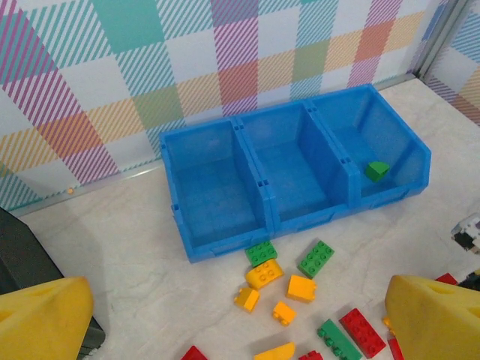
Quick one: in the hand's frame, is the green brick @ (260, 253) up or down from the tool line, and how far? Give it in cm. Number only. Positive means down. 27.1
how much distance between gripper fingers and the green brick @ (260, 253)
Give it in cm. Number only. 44.1
